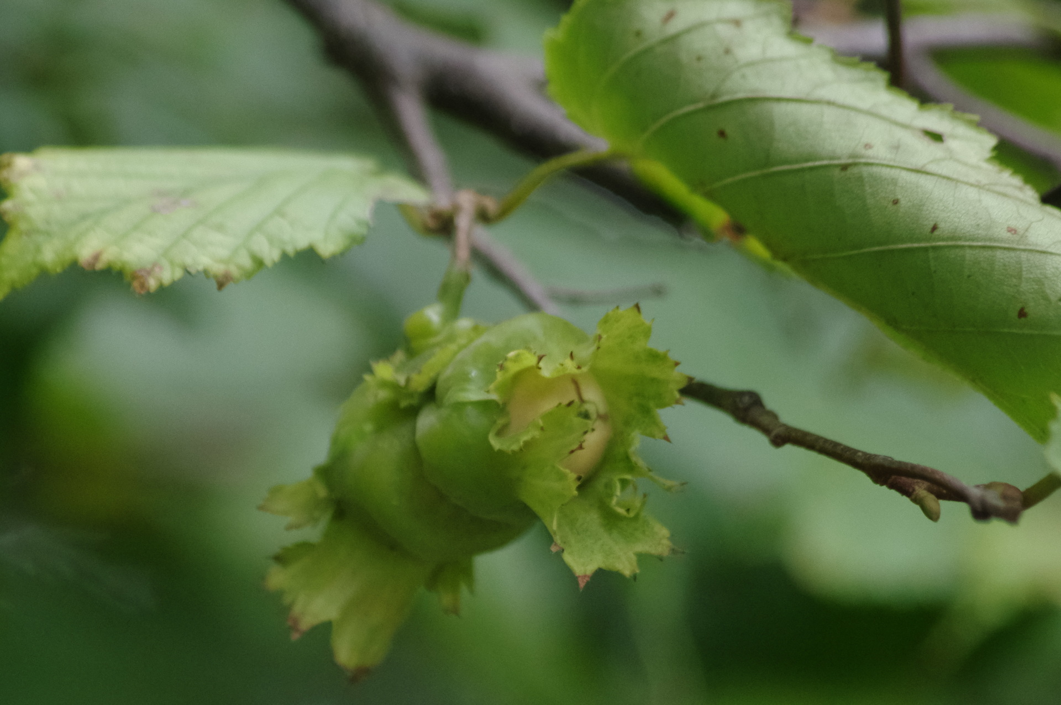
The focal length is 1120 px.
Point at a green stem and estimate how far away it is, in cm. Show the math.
Position in the image: (544, 176)
Edge pixels: (485, 219), (610, 150)
Size in the image = √((610 − 485)² + (219 − 150)²) = 143 px
Actual size ≈ 1.6 cm
Distance = focal length × actual size ÷ size in the image = 1120 × 1.6 ÷ 143 = 12.5 cm
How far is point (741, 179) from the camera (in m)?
0.109
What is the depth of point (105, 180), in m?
0.114
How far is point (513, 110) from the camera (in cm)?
17.9
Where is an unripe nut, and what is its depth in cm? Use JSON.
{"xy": [561, 394], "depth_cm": 9.7}
